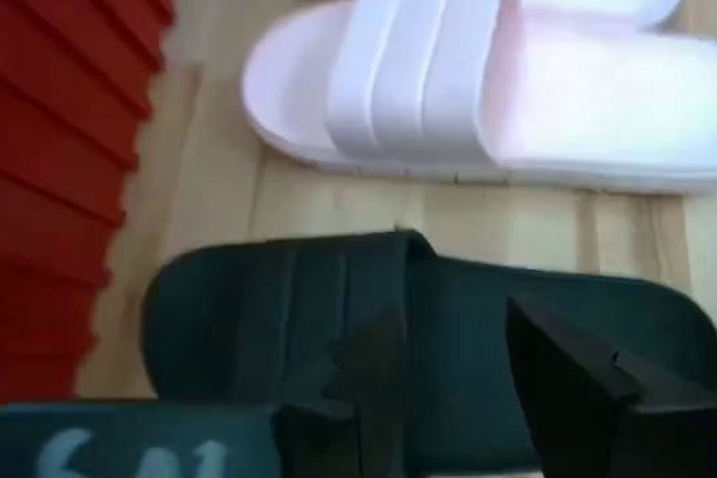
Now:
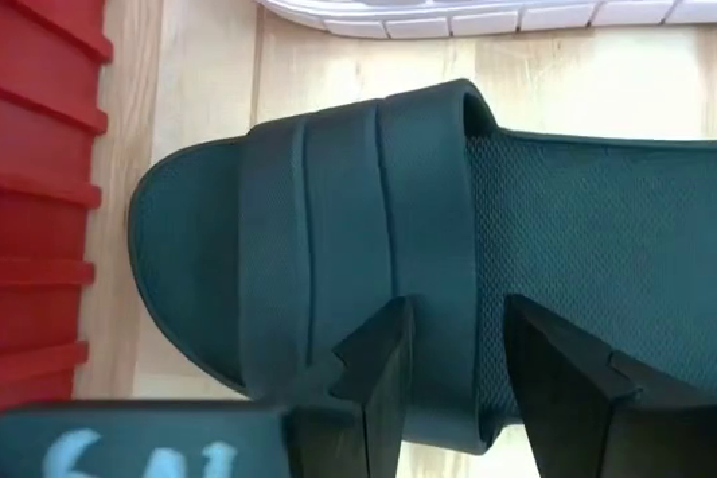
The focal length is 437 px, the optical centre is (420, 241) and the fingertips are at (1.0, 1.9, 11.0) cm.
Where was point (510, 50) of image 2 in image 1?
[450, 193]
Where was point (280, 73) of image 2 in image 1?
[274, 193]
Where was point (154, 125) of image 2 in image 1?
[167, 225]
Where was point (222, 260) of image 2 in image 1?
[221, 340]
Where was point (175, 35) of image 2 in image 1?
[192, 158]
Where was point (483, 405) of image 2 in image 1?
[415, 455]
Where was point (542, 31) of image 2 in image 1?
[473, 183]
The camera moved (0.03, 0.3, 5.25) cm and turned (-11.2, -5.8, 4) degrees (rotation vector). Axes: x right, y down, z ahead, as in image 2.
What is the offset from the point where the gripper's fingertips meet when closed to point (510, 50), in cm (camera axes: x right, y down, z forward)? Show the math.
Match in image 1: (450, 193)
Lens distortion: small
Without the rotation = (450, 193) rotated by (11.2, 5.8, -4) degrees = (491, 99)
Disparity in y = 99 - 50 = 49 px
Pixels from centre = 99 - 241 = -142 px
Depth = (focal length * move down - pixels from centre * move ahead) / disparity = (437 * 0.3 - (-142) * 5.25) / 49 = (131.1 - (-745.5)) / 49 = 876.6 / 49 = 17.9 cm
Right of the camera = (x - centre x) * depth / focal length = (510 - 420) * 17.9 / 437 = 3.7 cm
Down from the camera = (y - centre y) * depth / focal length = (50 - 241) * 17.9 / 437 = -7.8 cm
Offset = (right, down, depth) - fingertips = (3.7, -7.8, 17.9) - (1.0, 1.9, 11.0) = (2.7, -9.7, 6.9) cm
Is that point where the fingertips would close? no
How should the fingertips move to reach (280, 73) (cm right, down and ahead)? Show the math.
Match in image 1: (274, 193)
Lens distortion: small
Without the rotation = (274, 193) rotated by (11.2, 5.8, -4) degrees = (311, 115)
Disparity in y = 115 - 73 = 42 px
Pixels from centre = 115 - 241 = -126 px
Depth = (focal length * move down - pixels from centre * move ahead) / disparity = (437 * 0.3 - (-126) * 5.25) / 42 = (131.1 - (-661.5)) / 42 = 792.6 / 42 = 18.9 cm
Right of the camera = (x - centre x) * depth / focal length = (280 - 420) * 18.9 / 437 = -6.1 cm
Down from the camera = (y - centre y) * depth / focal length = (73 - 241) * 18.9 / 437 = -7.3 cm
Offset = (right, down, depth) - fingertips = (-6.1, -7.3, 18.9) - (1.0, 1.9, 11.0) = (-7.1, -9.2, 7.9) cm
Is that point where the fingertips would close? no
